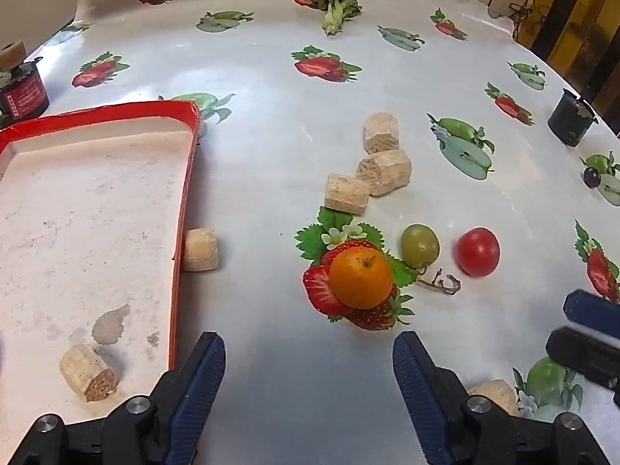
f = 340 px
- The arm must reach the pale chunk at 201,249, starting from the red tomato at 477,251; which direction across the image is that, left or right?
[A] left
[B] right
- A
- Dragging both straight at the camera, does the tan cork-like chunk at 89,380 reach it after the red tomato at 477,251?
[A] no
[B] yes
- A
- Dragging the mouse pointer from the pale chunk at 201,249 to the green grape at 419,244 in this image, which way would it move, left or right?
[A] left
[B] right
- B
- If columns are counted from the image's left edge, is the orange at 361,277's column number minus the red tomato at 477,251's positive or negative?
[A] positive
[B] negative
- B
- Does nudging the tan cork-like chunk at 89,380 toward the right edge of the picture mean closing in on the orange at 361,277 sideways?
[A] no
[B] yes
- B
